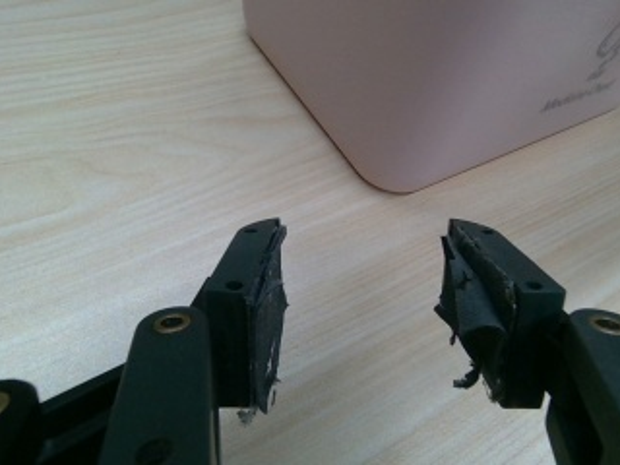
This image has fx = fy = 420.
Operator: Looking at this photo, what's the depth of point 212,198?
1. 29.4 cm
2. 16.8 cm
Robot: 2.
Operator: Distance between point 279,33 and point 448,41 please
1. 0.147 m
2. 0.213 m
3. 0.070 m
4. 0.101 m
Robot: 4.
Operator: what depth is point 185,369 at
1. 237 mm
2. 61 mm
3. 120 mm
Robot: 2.
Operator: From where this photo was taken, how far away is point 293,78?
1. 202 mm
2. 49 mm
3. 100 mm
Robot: 1.
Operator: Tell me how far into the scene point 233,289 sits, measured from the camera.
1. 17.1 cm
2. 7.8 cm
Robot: 2.
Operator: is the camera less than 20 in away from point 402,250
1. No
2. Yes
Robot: 2.
